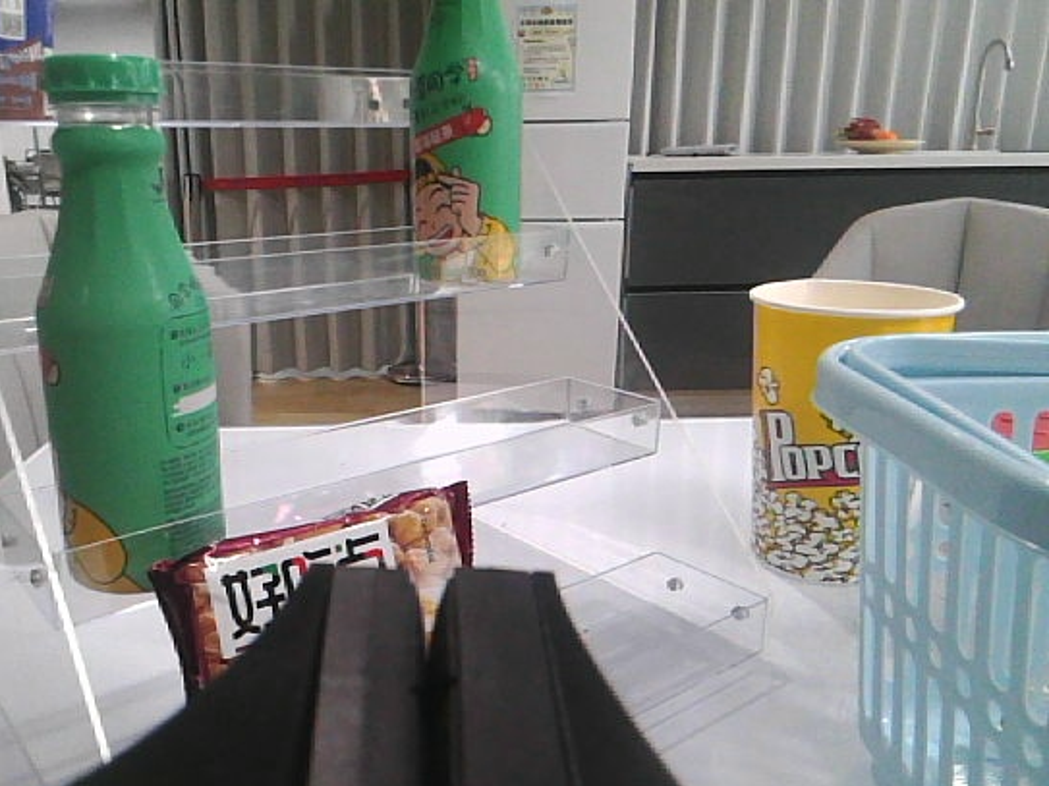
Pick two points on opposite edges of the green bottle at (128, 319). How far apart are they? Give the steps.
Actual span ≈ 6.1 cm
Edges: (39, 328), (207, 313)
Span in pixels = √((207 − 39)² + (328 − 313)²) = 169 px
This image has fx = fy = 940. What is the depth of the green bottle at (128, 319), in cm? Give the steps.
Distance = focal length × actual span / span in pixels = 940 × 6.1 / 169 = 33.9 cm
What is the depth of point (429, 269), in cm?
52.3
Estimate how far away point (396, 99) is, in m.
0.58
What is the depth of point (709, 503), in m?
0.74
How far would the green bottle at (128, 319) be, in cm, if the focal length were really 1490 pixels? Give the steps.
Distance = focal length × actual span / span in pixels = 1490 × 6.1 / 169 = 53.8 cm
